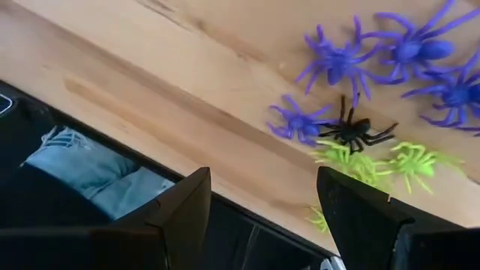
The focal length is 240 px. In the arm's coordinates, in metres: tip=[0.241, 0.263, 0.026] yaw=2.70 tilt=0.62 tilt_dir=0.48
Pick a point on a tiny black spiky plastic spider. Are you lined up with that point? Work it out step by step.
Tiny black spiky plastic spider: at (349, 133)
Where the gripper would land if lowered straight down: (287, 130)
Error right in the image ≈ 0.028 m
Error up in the image ≈ 0.010 m
Image right, in the arm's axes = (cos(yaw), sin(yaw)) = (cos(2.70), sin(2.70)) = (-0.904, 0.427)
Image up, in the arm's axes = (-sin(yaw), cos(yaw)) = (-0.427, -0.904)
Move = error right · image right + error up · image up = 0.028 · (-0.904, 0.427) + 0.010 · (-0.427, -0.904) = (-0.030, 0.003) m
Goal = tip + move = (0.241, 0.263) + (-0.030, 0.003) = (0.211, 0.266) m
Length of the move = √((-0.030)² + 0.003²) = 0.030 m
Lined up (within 0.02 m)? 0.030 ≥ 0.02, so no
